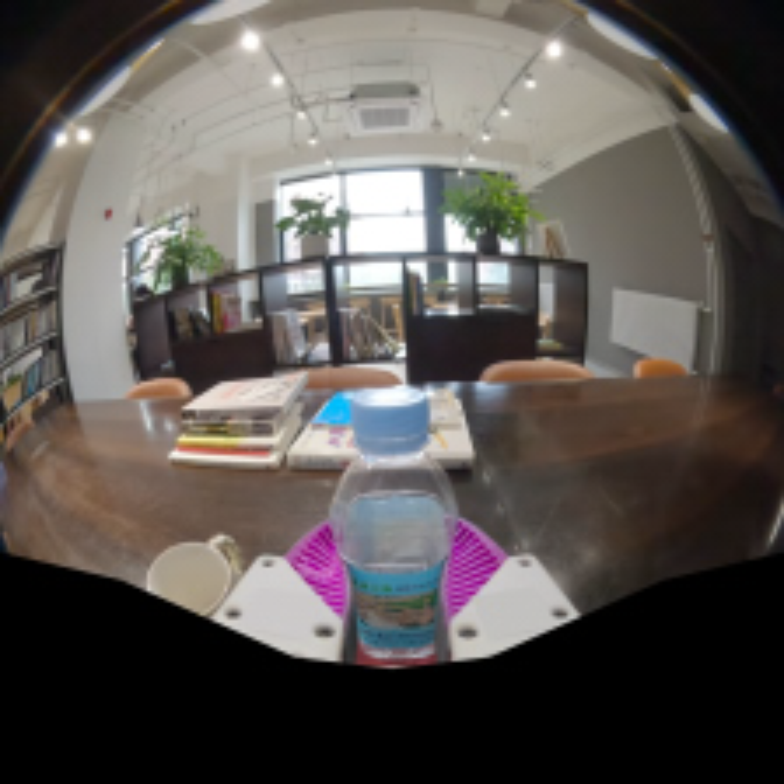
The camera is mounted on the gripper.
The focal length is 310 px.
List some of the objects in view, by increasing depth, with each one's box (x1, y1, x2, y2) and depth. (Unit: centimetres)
1. white mug: [147, 536, 238, 616]; 17.8 cm
2. book: [168, 416, 301, 469]; 45.2 cm
3. book: [287, 399, 476, 469]; 46.2 cm
4. book: [178, 402, 304, 452]; 47.5 cm
5. book: [182, 371, 308, 420]; 54.2 cm
6. orange chair: [480, 360, 595, 382]; 84.9 cm
7. orange chair: [308, 368, 402, 388]; 86.1 cm
8. orange chair: [126, 378, 192, 399]; 87.4 cm
9. green potted plant: [441, 172, 542, 256]; 145.6 cm
10. green potted plant: [136, 228, 224, 290]; 145.7 cm
11. green potted plant: [276, 196, 350, 259]; 157.1 cm

